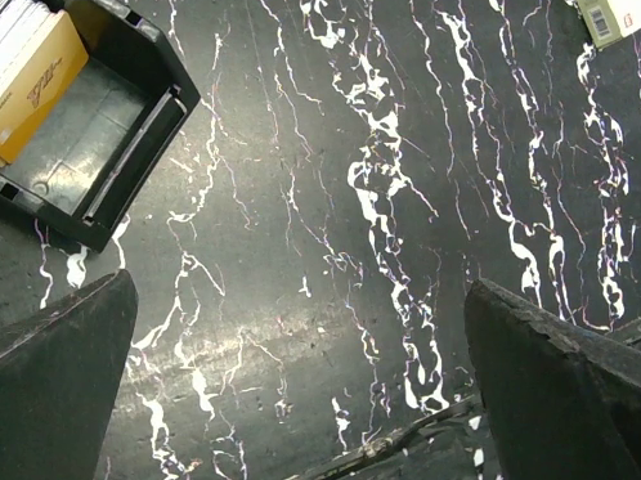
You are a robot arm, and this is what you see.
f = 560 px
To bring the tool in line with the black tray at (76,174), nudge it left.
